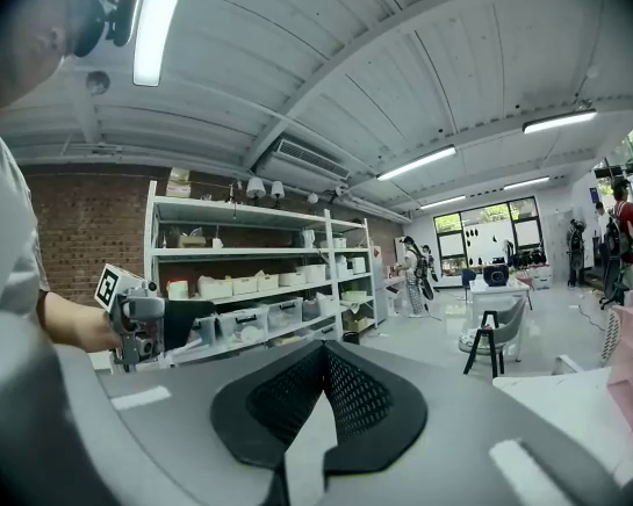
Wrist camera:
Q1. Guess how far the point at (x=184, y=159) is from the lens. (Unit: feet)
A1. That's 5.7 feet.

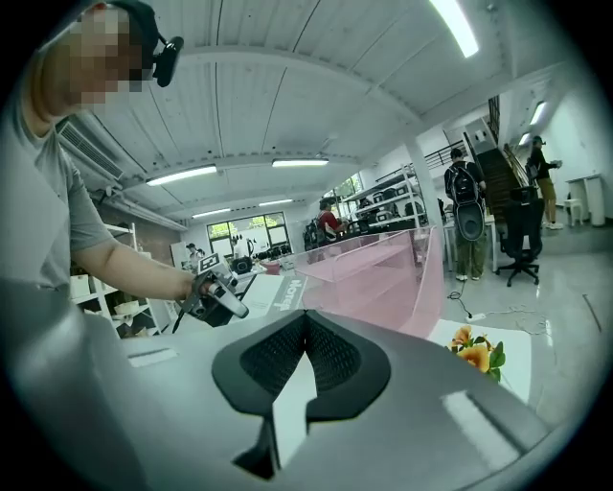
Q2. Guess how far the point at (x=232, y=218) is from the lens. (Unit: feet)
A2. That's 15.6 feet.

